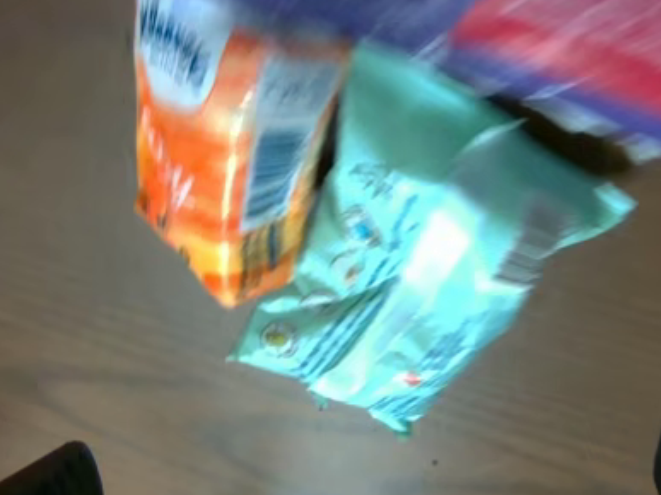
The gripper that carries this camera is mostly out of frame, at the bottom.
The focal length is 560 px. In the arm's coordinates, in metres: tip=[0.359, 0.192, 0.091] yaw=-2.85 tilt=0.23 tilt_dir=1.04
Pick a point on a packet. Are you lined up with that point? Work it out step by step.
Packet: pixel (451, 205)
Going straight down, the gripper lands at: (404, 266)
Gap right in the image: about 0.011 m
Gap up in the image: about 0.021 m
Image right, in the arm's axes = (cos(yaw), sin(yaw)) = (cos(-2.85), sin(-2.85)) = (-0.958, -0.287)
Image up, in the arm's axes = (-sin(yaw), cos(yaw)) = (0.287, -0.958)
Move = gap right * image right + gap up * image up = 0.011 * (-0.958, -0.287) + 0.021 * (0.287, -0.958) = (-0.005, -0.023) m
Goal = tip + move = (0.359, 0.192) + (-0.005, -0.023) = (0.354, 0.169) m
Length of the move = sqrt((-0.005)^2 + (-0.023)^2) = 0.024 m
Lined up (within 0.02 m)? 0.024 >= 0.02, so no
